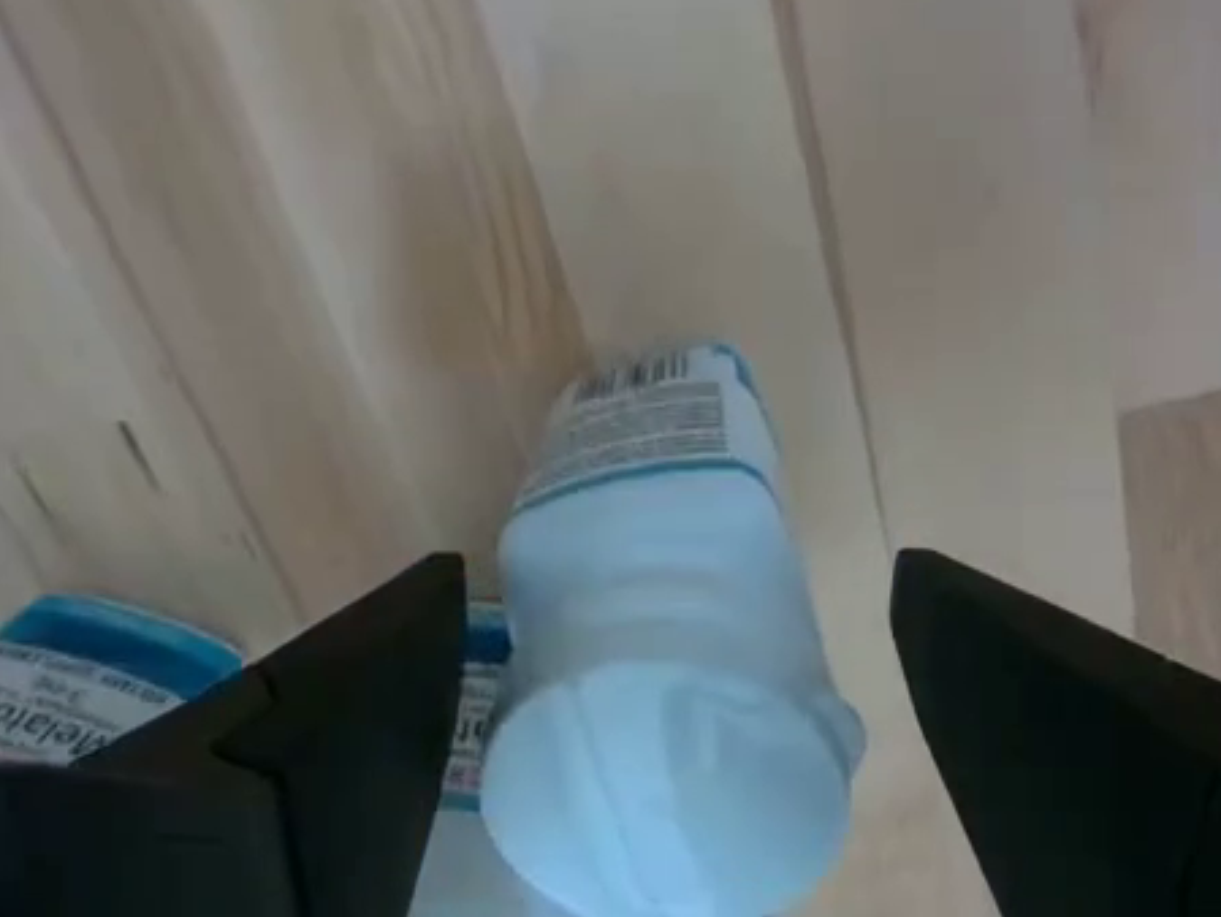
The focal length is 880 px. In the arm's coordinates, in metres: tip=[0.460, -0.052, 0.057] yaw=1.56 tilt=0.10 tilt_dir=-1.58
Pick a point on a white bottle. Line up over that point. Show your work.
White bottle: at (676, 747)
Going straight down, the gripper lands at: (678, 594)
Error right in the picture ≈ 0.001 m
Error up in the picture ≈ -0.002 m
Picture right, in the arm's axes = (cos(yaw), sin(yaw)) = (cos(1.56), sin(1.56)) = (0.011, 1.000)
Picture up, in the arm's axes = (-sin(yaw), cos(yaw)) = (-1.000, 0.011)
Move = error right · picture right + error up · picture up = 0.001 · (0.011, 1.000) + (-0.002) · (-1.000, 0.011) = (0.002, 0.001) m
New position = tip + move = (0.460, -0.052) + (0.002, 0.001) = (0.462, -0.051) m
Length of the move = √(0.002² + 0.001²) = 0.002 m
Lined up before the move (within 0.02 m)? 0.002 < 0.02, so yes
